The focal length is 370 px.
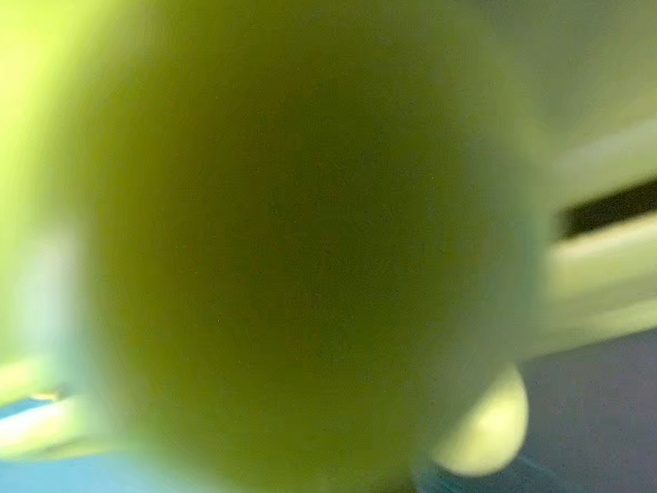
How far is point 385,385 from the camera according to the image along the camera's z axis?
0.084 m

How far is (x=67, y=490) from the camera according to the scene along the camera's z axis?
0.158 meters

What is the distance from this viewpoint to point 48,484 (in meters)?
0.162

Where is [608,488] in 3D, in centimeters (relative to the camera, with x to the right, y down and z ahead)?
(6.8, 5.4, 9.4)

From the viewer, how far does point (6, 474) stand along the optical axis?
0.565 feet

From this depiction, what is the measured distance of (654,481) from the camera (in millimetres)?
91

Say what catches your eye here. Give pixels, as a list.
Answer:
- blurred knob [307,207]

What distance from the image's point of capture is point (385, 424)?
83 mm

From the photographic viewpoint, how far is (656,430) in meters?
0.092

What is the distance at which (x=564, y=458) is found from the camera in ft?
0.314
